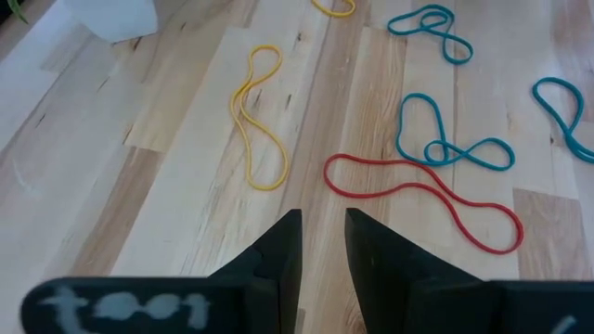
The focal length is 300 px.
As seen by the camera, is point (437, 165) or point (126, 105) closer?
point (437, 165)

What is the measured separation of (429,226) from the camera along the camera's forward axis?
0.210m

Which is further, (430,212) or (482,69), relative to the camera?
(482,69)

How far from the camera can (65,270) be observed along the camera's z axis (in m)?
0.200

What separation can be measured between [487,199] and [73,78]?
1.195ft

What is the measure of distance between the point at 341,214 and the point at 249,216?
0.066 meters

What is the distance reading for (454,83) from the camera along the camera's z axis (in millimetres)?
266

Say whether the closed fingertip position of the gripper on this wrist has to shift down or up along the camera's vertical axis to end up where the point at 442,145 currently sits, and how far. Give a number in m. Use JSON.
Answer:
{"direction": "up", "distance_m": 0.039}

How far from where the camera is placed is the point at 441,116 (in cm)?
25.0

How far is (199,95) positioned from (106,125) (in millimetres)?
80

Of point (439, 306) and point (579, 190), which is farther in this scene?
point (579, 190)

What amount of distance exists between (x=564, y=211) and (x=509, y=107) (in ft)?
0.307

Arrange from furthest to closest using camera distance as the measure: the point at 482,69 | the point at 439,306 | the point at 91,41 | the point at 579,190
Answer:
the point at 91,41, the point at 482,69, the point at 579,190, the point at 439,306

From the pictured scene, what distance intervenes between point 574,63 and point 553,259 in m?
0.193

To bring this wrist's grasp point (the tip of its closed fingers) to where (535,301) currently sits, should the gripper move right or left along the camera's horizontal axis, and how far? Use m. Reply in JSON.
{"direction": "right", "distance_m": 0.019}

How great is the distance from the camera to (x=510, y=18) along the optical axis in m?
0.301

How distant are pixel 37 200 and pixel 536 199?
36.9 centimetres

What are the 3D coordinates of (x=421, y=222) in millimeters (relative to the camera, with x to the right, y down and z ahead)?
(87, 37, 212)

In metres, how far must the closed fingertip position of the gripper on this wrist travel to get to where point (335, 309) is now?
0.105

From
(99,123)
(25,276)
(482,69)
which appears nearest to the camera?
(25,276)

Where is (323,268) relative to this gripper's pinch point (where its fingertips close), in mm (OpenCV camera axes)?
(6, 46, 89)

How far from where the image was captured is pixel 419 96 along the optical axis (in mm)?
259

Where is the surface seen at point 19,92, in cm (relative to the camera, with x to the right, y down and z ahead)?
(-25.0, -6.9, 26.6)

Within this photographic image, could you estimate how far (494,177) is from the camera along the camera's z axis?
22.5 cm

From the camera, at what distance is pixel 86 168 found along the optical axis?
233 millimetres

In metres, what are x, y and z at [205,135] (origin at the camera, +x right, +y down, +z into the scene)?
(-0.076, -0.028, 0.245)

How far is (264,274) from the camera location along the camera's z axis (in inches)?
2.43
